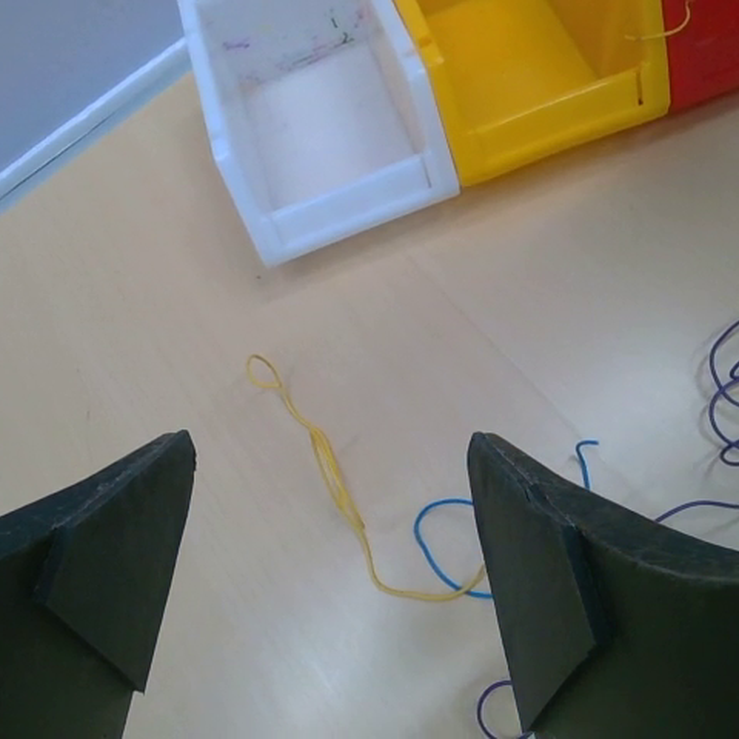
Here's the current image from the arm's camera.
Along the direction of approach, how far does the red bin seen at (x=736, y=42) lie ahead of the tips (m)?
0.250 m.
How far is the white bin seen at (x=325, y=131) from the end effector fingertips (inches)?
12.5 in.
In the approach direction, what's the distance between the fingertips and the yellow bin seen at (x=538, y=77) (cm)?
30.7 cm.
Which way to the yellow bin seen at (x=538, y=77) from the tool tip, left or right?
Right.
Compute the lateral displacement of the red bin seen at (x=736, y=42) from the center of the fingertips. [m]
Right by 0.208 m.
